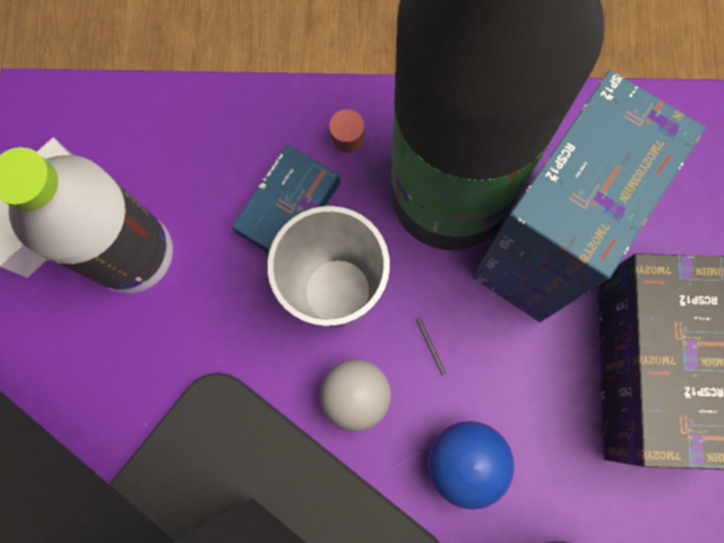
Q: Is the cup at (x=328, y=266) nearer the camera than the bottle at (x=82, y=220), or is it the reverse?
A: The nearer one is the bottle.
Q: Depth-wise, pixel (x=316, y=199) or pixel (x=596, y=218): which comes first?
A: Pixel (x=596, y=218) is nearer.
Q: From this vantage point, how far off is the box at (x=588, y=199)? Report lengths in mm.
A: The depth is 361 millimeters.
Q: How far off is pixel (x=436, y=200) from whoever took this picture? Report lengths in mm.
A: I'd say 421 millimeters.
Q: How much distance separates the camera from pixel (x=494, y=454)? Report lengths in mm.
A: 444 millimeters, roughly.
